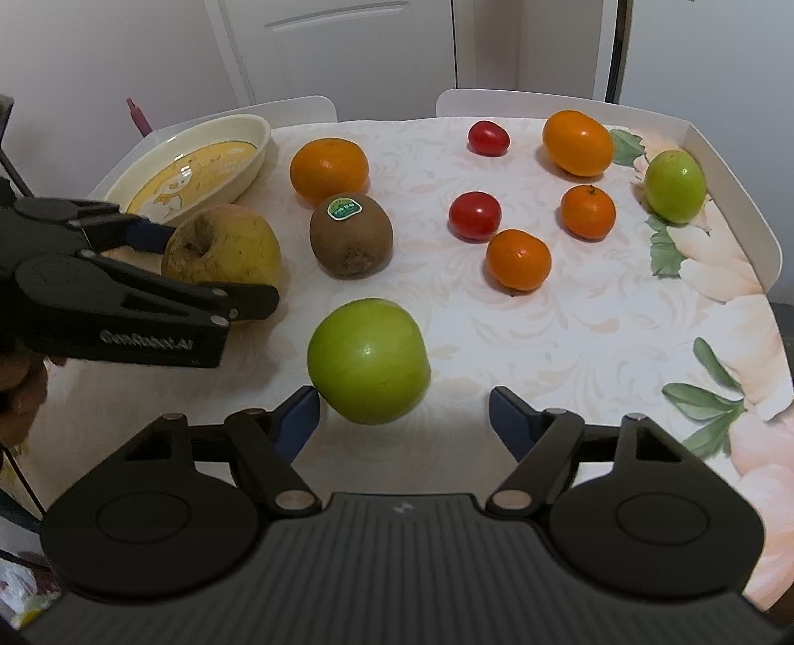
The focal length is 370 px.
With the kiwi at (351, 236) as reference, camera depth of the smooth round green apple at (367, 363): closer.
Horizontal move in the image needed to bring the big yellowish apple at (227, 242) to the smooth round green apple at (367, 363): right.
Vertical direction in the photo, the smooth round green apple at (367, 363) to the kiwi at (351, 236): up.
